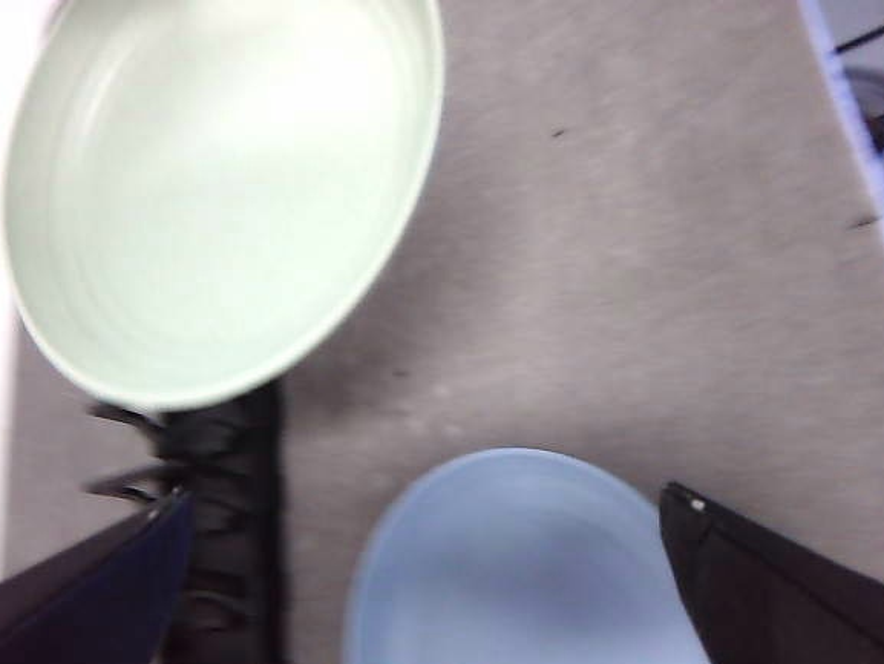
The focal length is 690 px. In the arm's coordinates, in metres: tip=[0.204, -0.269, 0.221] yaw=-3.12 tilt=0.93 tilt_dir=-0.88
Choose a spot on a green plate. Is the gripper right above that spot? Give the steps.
Green plate: at (219, 184)
Spot straight below the gripper: (756, 557)
Offset right in the image ≈ -0.156 m
Offset up in the image ≈ 0.160 m
Image right, in the arm's axes = (cos(yaw), sin(yaw)) = (cos(-3.12), sin(-3.12)) = (-1.000, -0.022)
Image up, in the arm's axes = (-sin(yaw), cos(yaw)) = (0.022, -1.000)
Move = offset right × image right + offset up × image up = -0.156 × (-1.000, -0.022) + 0.160 × (0.022, -1.000) = (0.160, -0.157) m
Goal = tip + move = (0.204, -0.269) + (0.160, -0.157) = (0.364, -0.426) m
Distance to move = √(0.160² + (-0.157)²) = 0.224 m
Lined up (within 0.02 m)? 0.224 ≥ 0.02, so no
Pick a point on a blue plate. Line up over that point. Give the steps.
Blue plate: at (540, 600)
Spot straight below the gripper: (756, 557)
Offset right in the image ≈ -0.096 m
Offset up in the image ≈ -0.016 m
Image right, in the arm's axes = (cos(yaw), sin(yaw)) = (cos(-3.12), sin(-3.12)) = (-1.000, -0.022)
Image up, in the arm's axes = (-sin(yaw), cos(yaw)) = (0.022, -1.000)
Move = offset right × image right + offset up × image up = -0.096 × (-1.000, -0.022) + (-0.016) × (0.022, -1.000) = (0.096, 0.018) m
Goal = tip + move = (0.204, -0.269) + (0.096, 0.018) = (0.300, -0.251) m
Distance to move = √(0.096² + 0.018²) = 0.098 m
Lined up to begin with (within 0.02 m)? 0.098 ≥ 0.02, so no
